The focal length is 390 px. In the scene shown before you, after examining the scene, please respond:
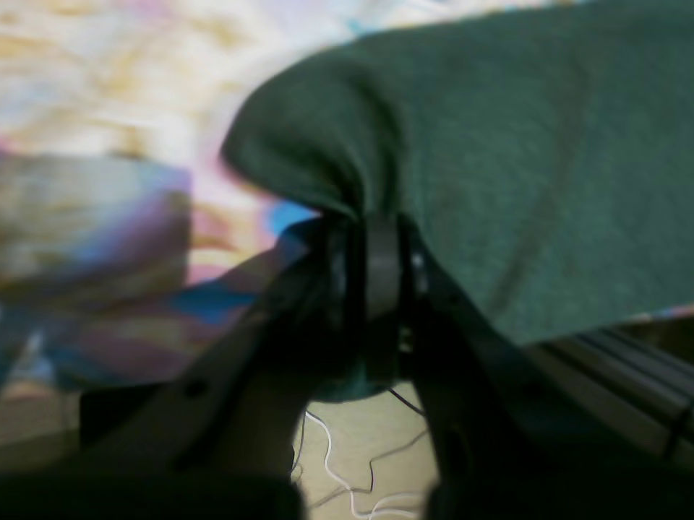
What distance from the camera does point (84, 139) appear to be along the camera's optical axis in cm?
8.6

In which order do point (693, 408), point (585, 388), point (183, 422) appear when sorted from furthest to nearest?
point (585, 388), point (693, 408), point (183, 422)

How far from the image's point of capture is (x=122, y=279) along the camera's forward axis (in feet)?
0.323

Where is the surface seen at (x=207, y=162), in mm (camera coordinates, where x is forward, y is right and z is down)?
(98, -34, -24)

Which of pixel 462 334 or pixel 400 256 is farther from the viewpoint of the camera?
pixel 400 256

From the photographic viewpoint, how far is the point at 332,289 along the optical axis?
0.090 meters

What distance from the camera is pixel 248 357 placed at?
2.78 inches

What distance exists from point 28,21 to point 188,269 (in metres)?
0.057

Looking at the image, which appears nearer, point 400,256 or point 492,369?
point 492,369

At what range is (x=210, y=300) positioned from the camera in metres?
0.107

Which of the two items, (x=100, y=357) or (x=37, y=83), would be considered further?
(x=100, y=357)

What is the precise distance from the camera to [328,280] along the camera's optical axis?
0.091m

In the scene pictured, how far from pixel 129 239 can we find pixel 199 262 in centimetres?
1.7

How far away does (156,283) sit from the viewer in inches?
4.00

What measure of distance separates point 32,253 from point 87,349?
2.6cm

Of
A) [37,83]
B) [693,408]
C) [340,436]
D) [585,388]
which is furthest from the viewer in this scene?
[340,436]

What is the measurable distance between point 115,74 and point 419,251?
0.075m

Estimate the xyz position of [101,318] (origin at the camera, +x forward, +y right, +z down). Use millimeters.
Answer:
(100, -60, 14)

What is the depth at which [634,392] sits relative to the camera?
0.229 metres

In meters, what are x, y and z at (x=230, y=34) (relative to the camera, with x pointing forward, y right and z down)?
(0.093, -0.027, -0.052)

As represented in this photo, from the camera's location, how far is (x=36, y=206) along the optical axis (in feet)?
0.287

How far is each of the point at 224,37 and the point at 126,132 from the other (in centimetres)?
3.1

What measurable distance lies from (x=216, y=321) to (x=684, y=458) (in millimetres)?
264
